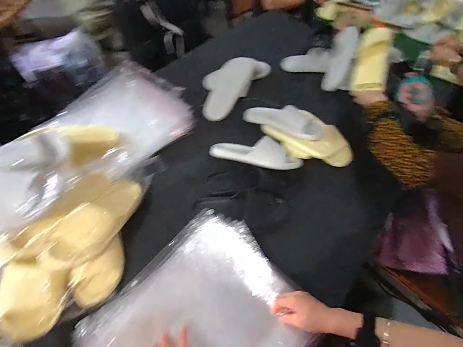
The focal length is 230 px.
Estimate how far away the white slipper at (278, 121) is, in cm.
73.1
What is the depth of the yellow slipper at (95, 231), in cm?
53.8
